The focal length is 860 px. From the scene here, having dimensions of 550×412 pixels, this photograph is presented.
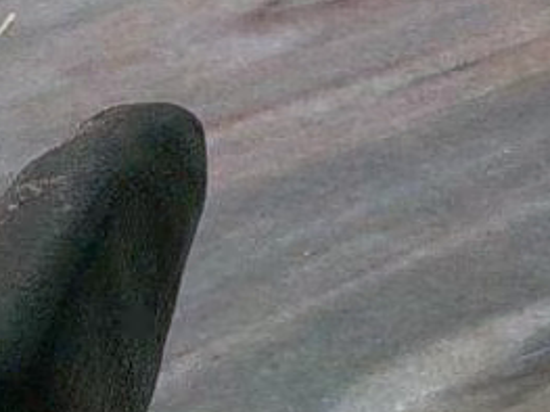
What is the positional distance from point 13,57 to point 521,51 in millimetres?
127

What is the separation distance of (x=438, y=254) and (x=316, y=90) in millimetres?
55

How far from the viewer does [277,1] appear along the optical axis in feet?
0.72

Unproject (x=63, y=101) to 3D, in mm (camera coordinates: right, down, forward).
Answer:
(-49, -25, 207)

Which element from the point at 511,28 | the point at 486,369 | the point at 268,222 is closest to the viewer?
the point at 486,369

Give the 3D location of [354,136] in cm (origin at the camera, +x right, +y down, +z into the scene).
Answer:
(1.7, -1.5, 18.3)

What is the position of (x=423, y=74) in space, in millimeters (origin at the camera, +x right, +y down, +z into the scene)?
(34, -31, 193)

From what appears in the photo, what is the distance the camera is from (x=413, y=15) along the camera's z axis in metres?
0.21

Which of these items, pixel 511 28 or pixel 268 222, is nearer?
pixel 268 222

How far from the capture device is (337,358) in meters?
0.15

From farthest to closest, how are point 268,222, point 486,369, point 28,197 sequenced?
point 268,222, point 486,369, point 28,197

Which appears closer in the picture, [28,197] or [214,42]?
[28,197]

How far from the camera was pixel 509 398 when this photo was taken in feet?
0.47

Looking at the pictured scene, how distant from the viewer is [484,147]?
175 mm

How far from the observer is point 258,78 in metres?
0.20

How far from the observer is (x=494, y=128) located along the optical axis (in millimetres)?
178

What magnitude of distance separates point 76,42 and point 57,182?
0.495 ft

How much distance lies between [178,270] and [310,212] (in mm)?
75

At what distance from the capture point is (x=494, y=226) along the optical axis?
161 mm

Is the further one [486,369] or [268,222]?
[268,222]

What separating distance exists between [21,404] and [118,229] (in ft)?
0.06

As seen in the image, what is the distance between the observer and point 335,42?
20.6 centimetres

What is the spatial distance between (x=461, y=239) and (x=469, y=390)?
29mm
